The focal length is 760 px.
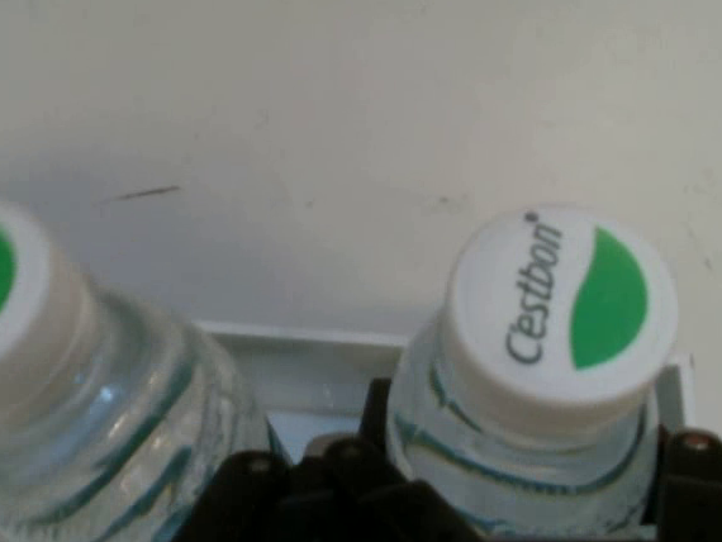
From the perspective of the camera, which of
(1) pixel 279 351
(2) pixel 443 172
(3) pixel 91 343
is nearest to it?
(3) pixel 91 343

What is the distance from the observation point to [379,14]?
391mm

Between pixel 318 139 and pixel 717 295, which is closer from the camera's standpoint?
pixel 717 295

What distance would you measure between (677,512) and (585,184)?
24.6 centimetres

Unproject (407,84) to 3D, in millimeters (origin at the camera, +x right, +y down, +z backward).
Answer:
(22, -90, -370)

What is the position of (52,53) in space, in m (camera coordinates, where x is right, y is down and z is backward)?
(-0.156, -0.110, -0.391)

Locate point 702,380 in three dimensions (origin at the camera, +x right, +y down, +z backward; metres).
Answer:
(0.131, 0.042, -0.298)

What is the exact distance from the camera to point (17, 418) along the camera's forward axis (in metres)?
0.111

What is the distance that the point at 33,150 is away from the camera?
365mm

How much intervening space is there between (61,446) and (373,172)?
247mm

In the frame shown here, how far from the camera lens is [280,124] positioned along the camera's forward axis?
1.193 ft

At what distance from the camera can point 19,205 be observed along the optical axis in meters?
0.351

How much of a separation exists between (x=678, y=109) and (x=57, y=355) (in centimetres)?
32.0

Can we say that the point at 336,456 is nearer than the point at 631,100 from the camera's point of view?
Yes

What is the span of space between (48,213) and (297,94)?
0.127m

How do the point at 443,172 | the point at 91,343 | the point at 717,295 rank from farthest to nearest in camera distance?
the point at 443,172
the point at 717,295
the point at 91,343

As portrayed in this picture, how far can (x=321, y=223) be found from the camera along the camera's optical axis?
0.339 m

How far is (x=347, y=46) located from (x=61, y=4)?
155 mm

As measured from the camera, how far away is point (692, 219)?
1.083 feet

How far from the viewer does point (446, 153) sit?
0.352m

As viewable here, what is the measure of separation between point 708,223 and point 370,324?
0.150 meters

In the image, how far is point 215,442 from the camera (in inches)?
5.69
